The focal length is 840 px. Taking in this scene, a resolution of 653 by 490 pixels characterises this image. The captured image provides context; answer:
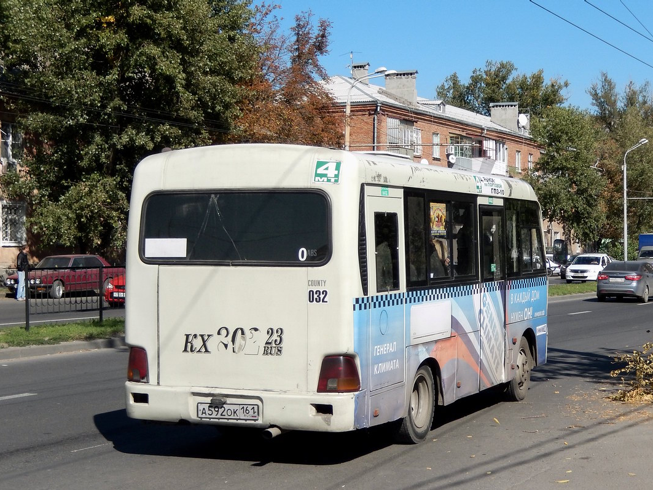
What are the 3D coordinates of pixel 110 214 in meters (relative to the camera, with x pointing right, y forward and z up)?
(-8.17, 31.80, 1.14)

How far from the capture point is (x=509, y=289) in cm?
1020

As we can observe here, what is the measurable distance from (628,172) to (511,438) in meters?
57.3

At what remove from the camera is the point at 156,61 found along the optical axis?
29631 millimetres

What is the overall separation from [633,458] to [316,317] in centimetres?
322

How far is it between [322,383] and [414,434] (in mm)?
1645

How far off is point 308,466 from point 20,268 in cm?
1777

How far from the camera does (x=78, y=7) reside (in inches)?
1200

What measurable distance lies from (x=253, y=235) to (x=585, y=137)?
4613 centimetres

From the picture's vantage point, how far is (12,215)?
1391 inches

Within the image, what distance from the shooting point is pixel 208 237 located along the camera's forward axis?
713cm

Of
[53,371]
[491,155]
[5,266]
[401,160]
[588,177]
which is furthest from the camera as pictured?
[491,155]

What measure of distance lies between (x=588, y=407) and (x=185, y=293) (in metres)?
5.54

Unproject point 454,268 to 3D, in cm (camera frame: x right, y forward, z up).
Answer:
(134, 868, -25)

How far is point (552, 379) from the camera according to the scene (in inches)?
498

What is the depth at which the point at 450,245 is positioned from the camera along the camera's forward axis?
863 cm

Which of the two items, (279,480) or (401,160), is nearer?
(279,480)

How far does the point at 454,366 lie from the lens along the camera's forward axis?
28.0 feet

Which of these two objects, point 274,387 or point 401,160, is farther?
point 401,160

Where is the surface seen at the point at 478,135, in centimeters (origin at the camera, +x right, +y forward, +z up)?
(1108, 6060, 795)

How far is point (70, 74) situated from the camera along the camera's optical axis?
101 feet

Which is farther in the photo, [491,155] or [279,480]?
[491,155]

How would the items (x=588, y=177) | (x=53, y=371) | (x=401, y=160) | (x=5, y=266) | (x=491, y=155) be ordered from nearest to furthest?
(x=401, y=160) < (x=53, y=371) < (x=5, y=266) < (x=588, y=177) < (x=491, y=155)
